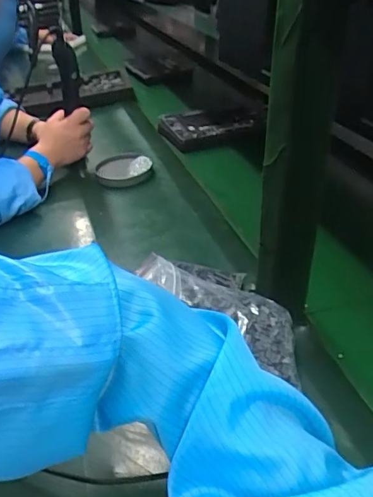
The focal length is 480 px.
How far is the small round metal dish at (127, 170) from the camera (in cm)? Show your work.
Edges: (95, 177), (152, 163)
Actual span ≈ 10.9 cm
Span in the image = √((152 - 95)² + (177 - 163)²) = 59 px
Distance = focal length · actual span / span in the image = 480 · 10.9 / 59 = 88.7 cm
